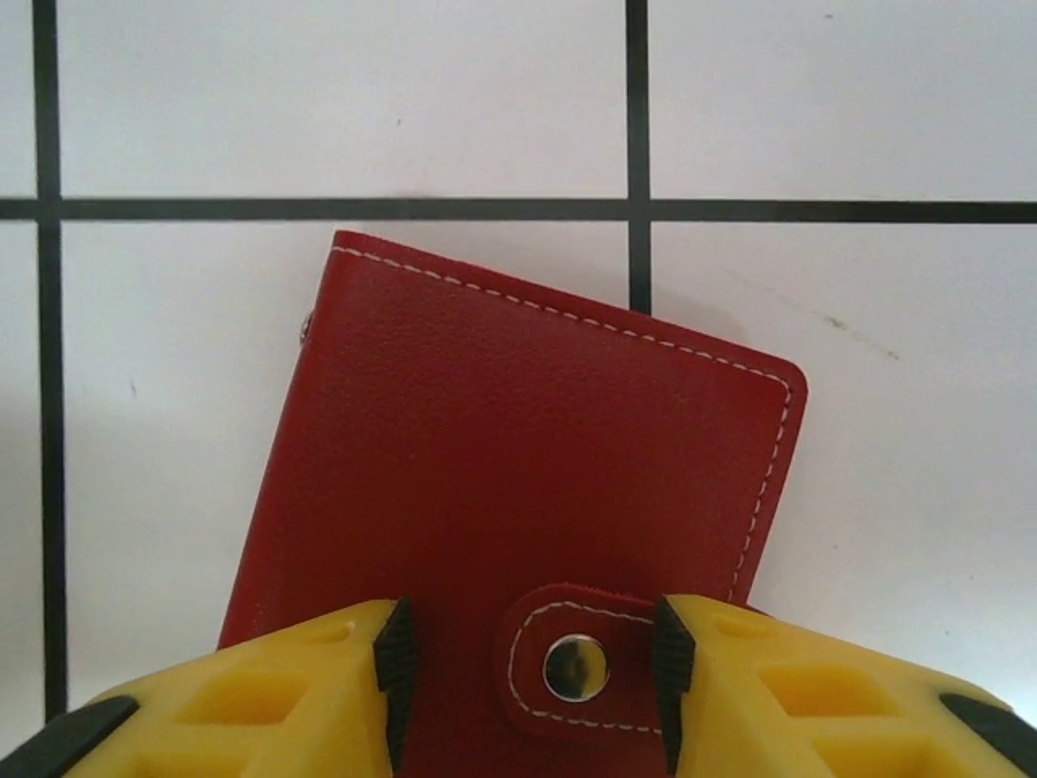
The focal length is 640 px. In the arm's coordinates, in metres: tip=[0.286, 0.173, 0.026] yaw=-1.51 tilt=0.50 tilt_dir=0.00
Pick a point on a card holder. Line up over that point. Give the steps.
Card holder: at (519, 472)
Spot straight below the gripper: (532, 632)
Offset right in the picture ≈ -0.002 m
Offset up in the picture ≈ 0.024 m
Picture right, in the arm's axes = (cos(yaw), sin(yaw)) = (cos(-1.51), sin(-1.51)) = (0.061, -0.998)
Picture up, in the arm's axes = (-sin(yaw), cos(yaw)) = (0.998, 0.061)
Move = offset right · picture right + offset up · picture up = -0.002 · (0.061, -0.998) + 0.024 · (0.998, 0.061) = (0.024, 0.003) m
New position = tip + move = (0.286, 0.173) + (0.024, 0.003) = (0.310, 0.176) m
Distance to move = √(0.024² + 0.003²) = 0.024 m
Lined up before the move (within 0.02 m)? 0.024 ≥ 0.02, so no
